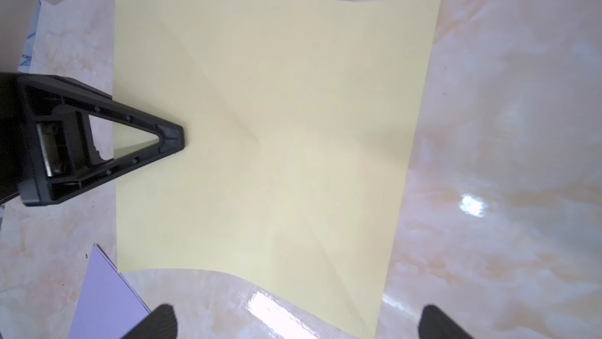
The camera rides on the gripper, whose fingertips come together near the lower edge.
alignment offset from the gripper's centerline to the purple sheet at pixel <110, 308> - 0.212 m to the left / 0.163 m down
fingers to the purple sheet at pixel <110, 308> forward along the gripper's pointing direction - 0.133 m
